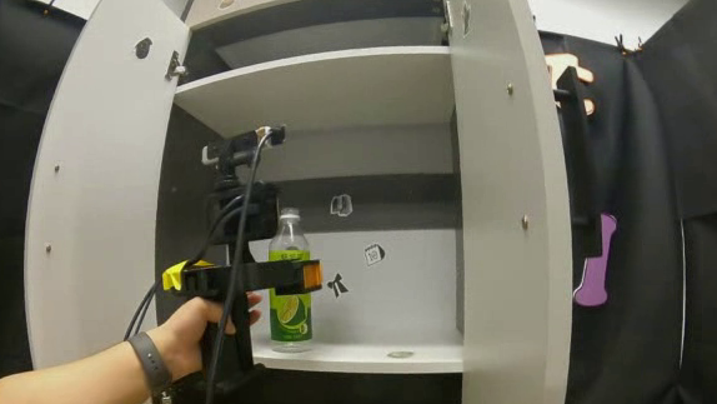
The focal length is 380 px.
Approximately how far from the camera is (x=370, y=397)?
2.041 ft

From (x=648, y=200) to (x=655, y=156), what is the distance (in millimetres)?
167

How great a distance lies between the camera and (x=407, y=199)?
0.731 meters

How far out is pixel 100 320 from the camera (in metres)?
0.415

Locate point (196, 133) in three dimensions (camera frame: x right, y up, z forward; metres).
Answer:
(-0.320, 0.178, 0.697)

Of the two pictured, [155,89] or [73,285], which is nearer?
[73,285]

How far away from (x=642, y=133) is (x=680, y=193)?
22.5cm

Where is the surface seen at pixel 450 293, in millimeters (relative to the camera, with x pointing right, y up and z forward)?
(173, -191, 680)

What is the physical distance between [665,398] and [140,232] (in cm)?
134.6

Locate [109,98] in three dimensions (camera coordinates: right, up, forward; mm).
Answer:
(-374, 218, 445)

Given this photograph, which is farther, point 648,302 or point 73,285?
point 648,302

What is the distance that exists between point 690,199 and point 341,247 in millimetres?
957

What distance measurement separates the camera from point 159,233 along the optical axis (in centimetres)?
58.5

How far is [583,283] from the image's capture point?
0.794m

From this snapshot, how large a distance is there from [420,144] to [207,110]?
422mm

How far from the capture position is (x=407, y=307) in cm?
69.3

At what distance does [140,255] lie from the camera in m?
0.533

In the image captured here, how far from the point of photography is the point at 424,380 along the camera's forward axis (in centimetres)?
60.7

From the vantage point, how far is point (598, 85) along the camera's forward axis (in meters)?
0.914

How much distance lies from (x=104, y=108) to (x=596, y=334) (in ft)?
3.797

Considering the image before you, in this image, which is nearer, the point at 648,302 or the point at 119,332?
the point at 119,332
